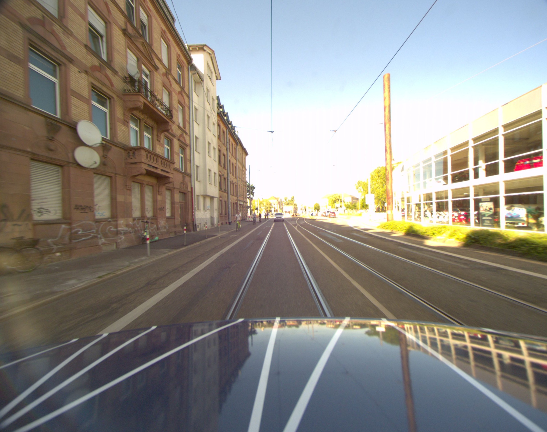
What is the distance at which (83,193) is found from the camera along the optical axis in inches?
321

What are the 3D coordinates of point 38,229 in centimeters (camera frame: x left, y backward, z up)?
(736, -664, -41)

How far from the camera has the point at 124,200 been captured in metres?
10.2

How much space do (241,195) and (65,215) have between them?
3401 cm

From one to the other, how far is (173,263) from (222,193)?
20.7 metres

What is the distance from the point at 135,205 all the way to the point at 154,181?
6.83ft

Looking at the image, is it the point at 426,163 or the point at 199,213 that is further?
the point at 426,163

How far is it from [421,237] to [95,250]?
1528 centimetres

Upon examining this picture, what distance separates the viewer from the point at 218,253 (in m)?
8.97

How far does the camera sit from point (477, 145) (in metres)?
13.9

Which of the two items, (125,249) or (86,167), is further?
(125,249)

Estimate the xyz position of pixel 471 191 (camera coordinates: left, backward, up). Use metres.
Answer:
(-13.03, -13.21, 1.64)

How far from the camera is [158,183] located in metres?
12.9

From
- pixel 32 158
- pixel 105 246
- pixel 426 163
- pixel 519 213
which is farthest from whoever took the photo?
pixel 426 163

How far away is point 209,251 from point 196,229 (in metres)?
9.66

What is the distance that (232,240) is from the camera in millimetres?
13274

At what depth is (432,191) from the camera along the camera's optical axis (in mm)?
18896

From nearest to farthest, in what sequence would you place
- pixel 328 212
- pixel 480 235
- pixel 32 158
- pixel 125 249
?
pixel 32 158
pixel 480 235
pixel 125 249
pixel 328 212

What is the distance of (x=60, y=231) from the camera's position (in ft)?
24.0

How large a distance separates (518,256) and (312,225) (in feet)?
56.8

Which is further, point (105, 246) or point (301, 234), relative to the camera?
point (301, 234)

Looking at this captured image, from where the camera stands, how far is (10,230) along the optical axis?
5.97 m

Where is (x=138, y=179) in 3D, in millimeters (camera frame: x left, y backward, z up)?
(7320, -11370, 1966)
